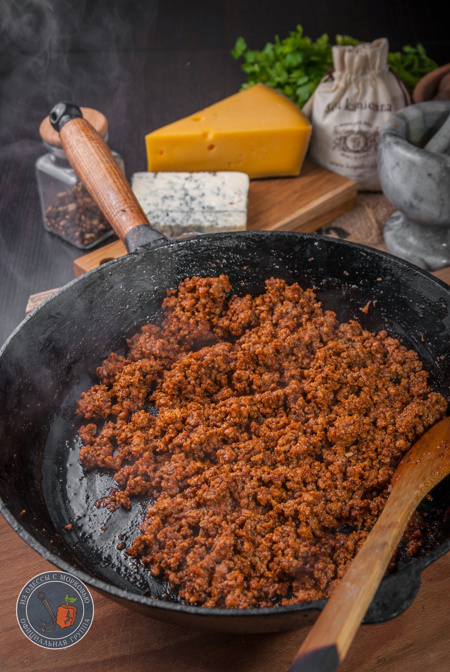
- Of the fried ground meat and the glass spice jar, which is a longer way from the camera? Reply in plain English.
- The glass spice jar lies farther out.
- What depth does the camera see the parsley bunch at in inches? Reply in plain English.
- It's roughly 31.2 in from the lens.
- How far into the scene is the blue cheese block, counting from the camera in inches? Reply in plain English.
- I'd say 27.7 in.
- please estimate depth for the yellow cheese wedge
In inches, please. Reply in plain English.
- It's 29.2 in away.
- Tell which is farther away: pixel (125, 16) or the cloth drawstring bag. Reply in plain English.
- Pixel (125, 16) is more distant.
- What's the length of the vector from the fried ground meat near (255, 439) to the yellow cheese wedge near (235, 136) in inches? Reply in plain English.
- I get 12.1 in.
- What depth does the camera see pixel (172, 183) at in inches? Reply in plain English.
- Maybe 28.3 in.
